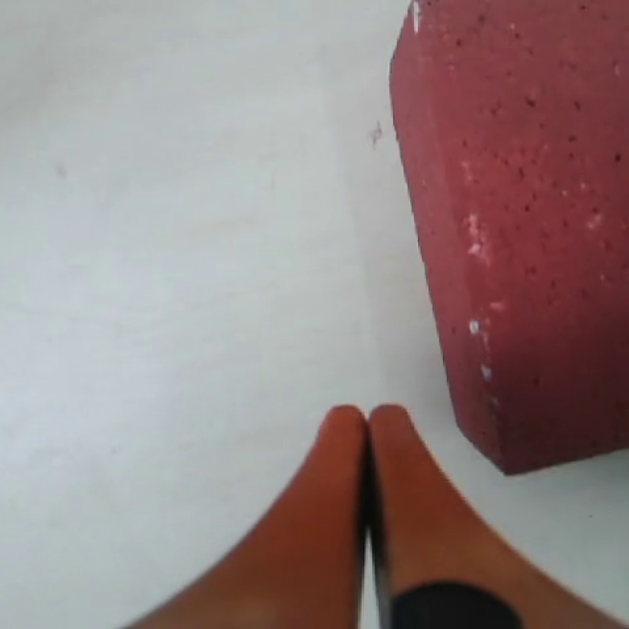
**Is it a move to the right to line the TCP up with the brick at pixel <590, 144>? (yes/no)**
yes

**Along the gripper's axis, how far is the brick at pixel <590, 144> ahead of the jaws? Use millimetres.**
54 millimeters ahead.

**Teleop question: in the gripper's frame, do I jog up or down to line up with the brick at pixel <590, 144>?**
Move the gripper up.

